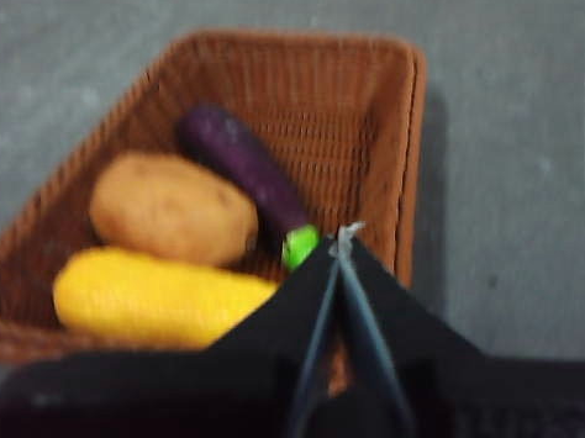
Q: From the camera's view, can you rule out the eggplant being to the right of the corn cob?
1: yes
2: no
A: 2
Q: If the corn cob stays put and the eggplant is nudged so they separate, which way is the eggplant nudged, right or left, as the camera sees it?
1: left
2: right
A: 2
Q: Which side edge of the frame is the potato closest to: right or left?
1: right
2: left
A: 2
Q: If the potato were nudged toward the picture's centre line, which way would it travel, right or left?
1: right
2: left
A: 1
